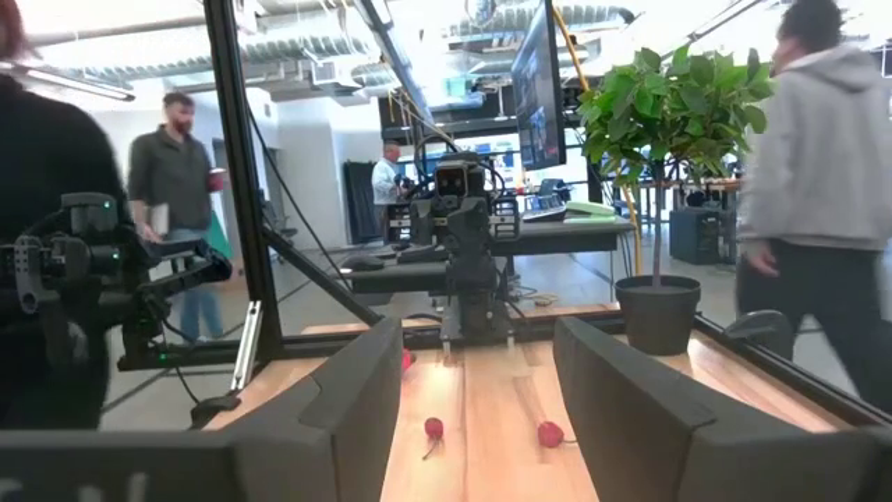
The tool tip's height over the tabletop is 25.3cm.
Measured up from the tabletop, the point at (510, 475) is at 0.0cm.
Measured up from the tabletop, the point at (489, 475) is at 0.0cm.
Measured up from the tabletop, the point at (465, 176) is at 27.9cm.
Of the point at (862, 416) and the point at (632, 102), the point at (632, 102) is higher.
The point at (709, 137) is 30.1cm above the tabletop.
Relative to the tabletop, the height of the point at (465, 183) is 27.0cm.
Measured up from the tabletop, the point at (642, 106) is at 34.4cm.
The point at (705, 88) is 35.8cm above the tabletop.
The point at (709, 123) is 31.7cm above the tabletop.
